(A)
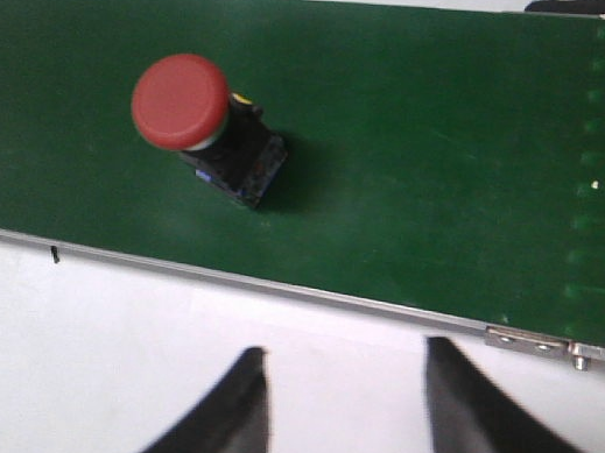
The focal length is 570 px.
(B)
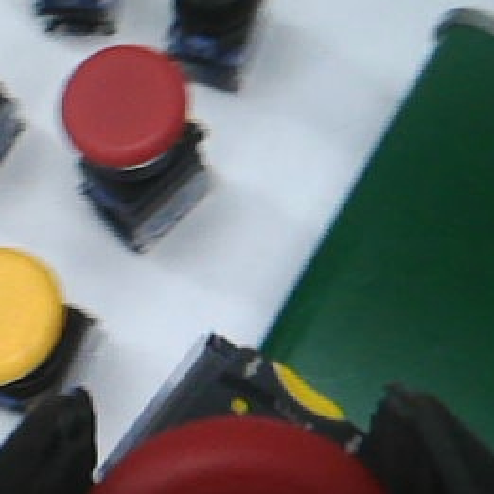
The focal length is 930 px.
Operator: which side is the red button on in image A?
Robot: left
